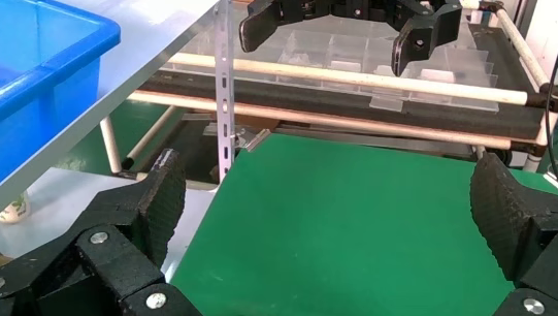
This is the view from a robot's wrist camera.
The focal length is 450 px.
Q: Estimate depth: point (108, 280). Use inches.
A: 3.8
Q: Pick the farther one: point (206, 257) or point (265, 20).
A: point (206, 257)
Q: Please tell me the depth of point (448, 167) as seen from the camera. Use inches.
A: 29.7
Q: Seen from the camera, which is farther off, point (531, 102) or point (356, 281)?
A: point (531, 102)
Q: What is the distance between the camera and point (348, 197) (inches)?
A: 27.3
Q: Give the 3D distance separating point (265, 20) and point (448, 167). Use inches.
A: 21.5
